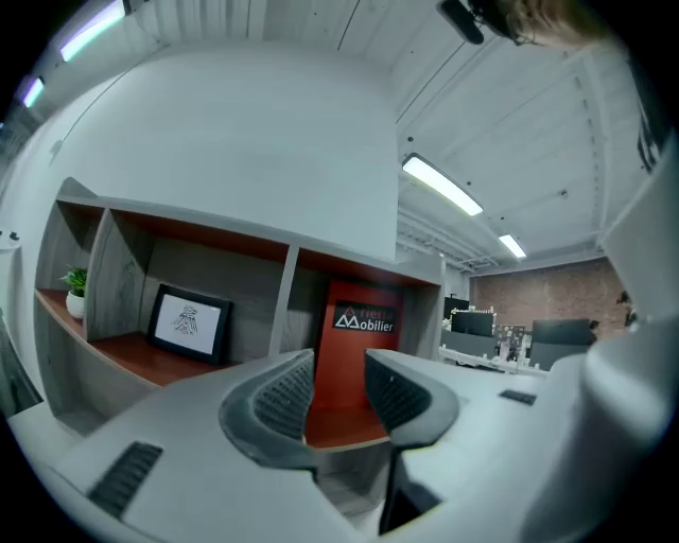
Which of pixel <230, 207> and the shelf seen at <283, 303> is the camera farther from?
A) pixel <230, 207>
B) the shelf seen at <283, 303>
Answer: A)
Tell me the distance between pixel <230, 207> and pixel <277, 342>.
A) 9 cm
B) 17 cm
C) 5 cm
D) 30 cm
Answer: D)
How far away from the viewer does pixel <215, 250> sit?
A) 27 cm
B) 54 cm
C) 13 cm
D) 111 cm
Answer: A)
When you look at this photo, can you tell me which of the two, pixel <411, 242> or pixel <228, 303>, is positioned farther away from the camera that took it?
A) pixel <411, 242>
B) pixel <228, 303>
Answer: A)
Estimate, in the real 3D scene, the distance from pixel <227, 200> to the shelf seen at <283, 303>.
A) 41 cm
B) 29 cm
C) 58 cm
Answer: B)
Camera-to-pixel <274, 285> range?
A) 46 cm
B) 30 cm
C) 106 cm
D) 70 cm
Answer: B)
